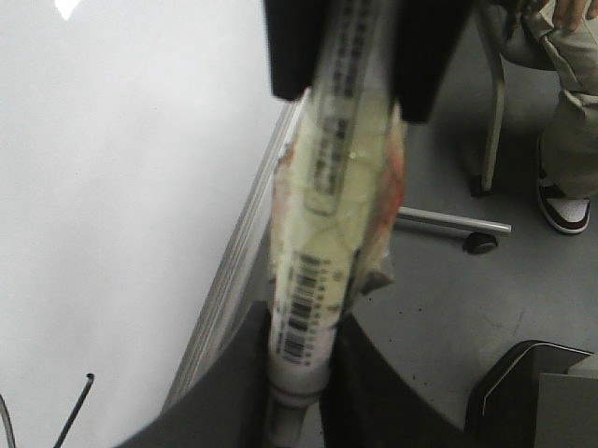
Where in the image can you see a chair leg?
(495, 104)

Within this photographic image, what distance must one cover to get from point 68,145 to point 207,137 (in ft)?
0.245

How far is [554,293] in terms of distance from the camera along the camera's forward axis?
1.027m

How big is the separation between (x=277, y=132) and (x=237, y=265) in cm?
9.2

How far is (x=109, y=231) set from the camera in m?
0.217

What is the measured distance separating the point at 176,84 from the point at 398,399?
0.706ft

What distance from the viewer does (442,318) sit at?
41.11 inches

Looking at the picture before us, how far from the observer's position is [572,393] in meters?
0.664

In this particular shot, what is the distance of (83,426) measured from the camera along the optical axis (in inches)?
7.95

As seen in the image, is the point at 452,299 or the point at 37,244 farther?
the point at 452,299

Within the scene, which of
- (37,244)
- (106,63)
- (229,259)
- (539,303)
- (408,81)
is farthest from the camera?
(539,303)

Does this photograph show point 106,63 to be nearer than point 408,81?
No

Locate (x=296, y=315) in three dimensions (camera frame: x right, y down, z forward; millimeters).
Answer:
(-1, 21, 87)

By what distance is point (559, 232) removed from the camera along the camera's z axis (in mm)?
1087

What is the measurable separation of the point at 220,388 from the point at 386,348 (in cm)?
102.6

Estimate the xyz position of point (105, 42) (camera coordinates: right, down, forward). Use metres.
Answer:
(-0.093, -0.078, 0.221)

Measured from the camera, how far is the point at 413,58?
6.7 cm

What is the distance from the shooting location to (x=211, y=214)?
258mm

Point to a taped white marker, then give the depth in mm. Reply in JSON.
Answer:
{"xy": [331, 197], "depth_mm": 77}
